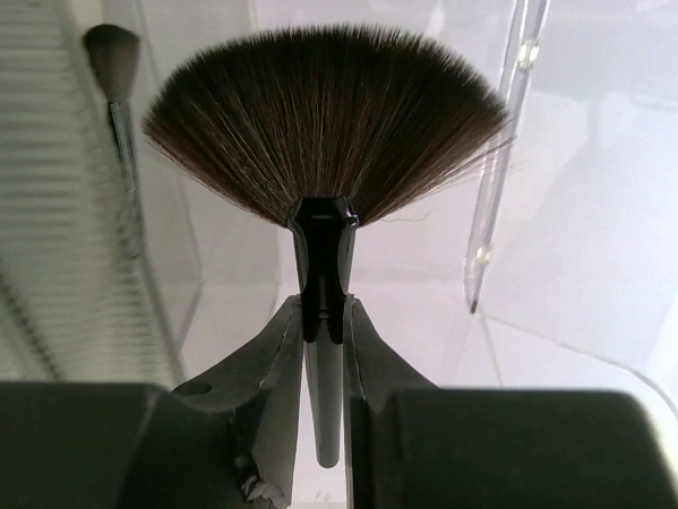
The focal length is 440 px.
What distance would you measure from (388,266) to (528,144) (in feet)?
0.423

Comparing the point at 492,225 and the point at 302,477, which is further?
the point at 492,225

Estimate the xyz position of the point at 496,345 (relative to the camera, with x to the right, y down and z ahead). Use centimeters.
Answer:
(11.9, 6.9, 33.5)

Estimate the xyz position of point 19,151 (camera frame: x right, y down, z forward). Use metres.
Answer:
(-0.088, -0.029, 0.122)

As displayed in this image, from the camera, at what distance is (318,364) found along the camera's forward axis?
13.8 cm

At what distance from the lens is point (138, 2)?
24.8 cm

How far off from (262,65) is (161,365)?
0.128 m

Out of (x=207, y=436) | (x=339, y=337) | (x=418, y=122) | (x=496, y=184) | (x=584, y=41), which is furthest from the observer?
(x=496, y=184)

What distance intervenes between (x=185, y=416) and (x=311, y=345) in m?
0.093

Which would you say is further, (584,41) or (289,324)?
(584,41)

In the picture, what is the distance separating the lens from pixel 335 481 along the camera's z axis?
240mm

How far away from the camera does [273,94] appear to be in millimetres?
96

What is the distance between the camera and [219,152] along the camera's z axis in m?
0.106

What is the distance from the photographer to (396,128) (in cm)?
10.0

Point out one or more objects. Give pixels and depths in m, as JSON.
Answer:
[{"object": "black fan brush", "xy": [325, 119], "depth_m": 0.098}]

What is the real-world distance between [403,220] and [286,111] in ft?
0.764

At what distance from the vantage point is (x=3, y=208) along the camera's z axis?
13.1 centimetres

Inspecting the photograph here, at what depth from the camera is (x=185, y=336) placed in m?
0.313
